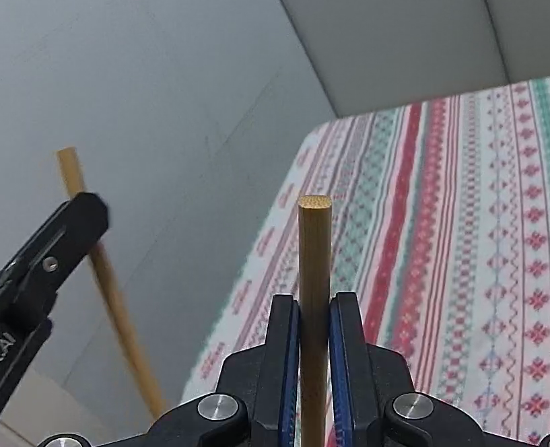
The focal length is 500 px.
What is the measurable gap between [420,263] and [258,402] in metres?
0.34

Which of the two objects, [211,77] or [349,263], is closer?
[349,263]

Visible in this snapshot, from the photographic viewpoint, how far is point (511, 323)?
306 mm

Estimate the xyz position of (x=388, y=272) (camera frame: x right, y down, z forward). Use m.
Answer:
(0.090, 0.040, 0.397)

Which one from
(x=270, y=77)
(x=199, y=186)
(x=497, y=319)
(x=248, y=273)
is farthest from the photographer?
(x=270, y=77)

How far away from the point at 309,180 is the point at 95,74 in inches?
11.71

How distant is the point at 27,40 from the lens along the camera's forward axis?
499 mm

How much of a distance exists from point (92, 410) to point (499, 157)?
0.52 metres

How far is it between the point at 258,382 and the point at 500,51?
0.95 metres

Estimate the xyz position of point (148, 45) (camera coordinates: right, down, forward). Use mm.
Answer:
(-178, -242, 650)

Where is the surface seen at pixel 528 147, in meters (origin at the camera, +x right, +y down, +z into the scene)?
(0.233, -0.066, 0.418)

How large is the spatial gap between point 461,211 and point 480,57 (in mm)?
604

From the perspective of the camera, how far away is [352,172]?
1.707 ft

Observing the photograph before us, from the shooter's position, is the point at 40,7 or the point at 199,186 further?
the point at 199,186

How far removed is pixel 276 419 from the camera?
68 millimetres

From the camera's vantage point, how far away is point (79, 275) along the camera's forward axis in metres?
0.55

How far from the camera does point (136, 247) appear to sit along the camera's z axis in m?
0.62

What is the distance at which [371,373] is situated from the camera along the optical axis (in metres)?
0.08

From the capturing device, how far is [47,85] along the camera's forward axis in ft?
1.72

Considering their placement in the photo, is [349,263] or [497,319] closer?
[497,319]

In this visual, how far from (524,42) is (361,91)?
0.35 meters

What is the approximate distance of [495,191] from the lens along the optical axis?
15.80 inches

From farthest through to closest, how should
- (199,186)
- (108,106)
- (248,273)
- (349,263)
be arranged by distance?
(199,186) > (108,106) > (248,273) > (349,263)
